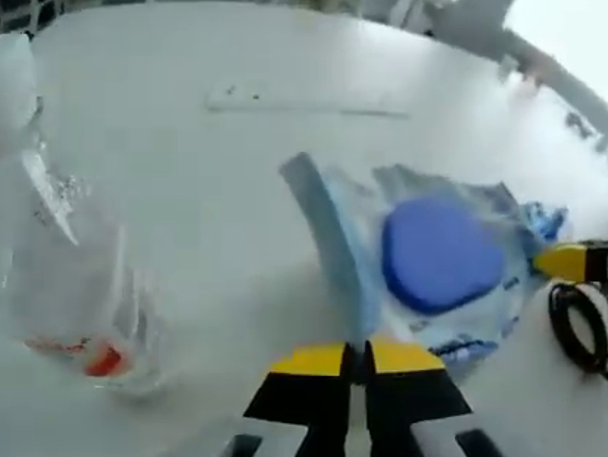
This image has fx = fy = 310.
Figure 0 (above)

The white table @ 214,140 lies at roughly 299 mm from the camera.
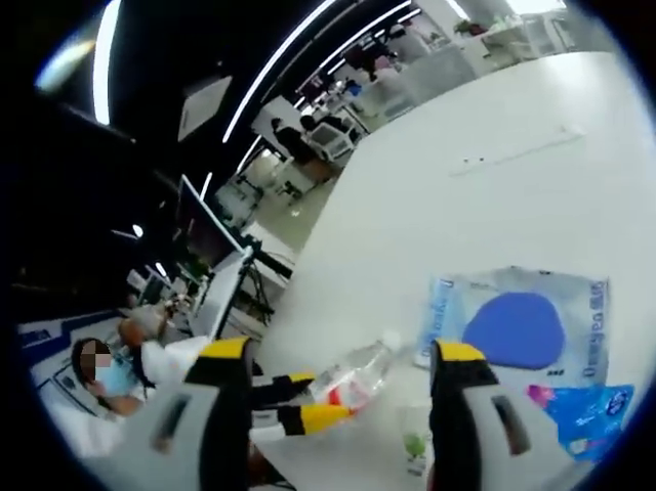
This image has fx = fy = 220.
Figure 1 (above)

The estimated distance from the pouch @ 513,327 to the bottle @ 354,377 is 164 mm.
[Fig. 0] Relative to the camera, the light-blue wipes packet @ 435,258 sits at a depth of 155 mm.
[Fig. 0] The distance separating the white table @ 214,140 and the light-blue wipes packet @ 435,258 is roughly 240 mm.
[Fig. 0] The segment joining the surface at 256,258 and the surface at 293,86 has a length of 286 mm.
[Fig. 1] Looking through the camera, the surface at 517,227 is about 198 mm away.
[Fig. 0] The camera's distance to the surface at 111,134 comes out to 275 mm.
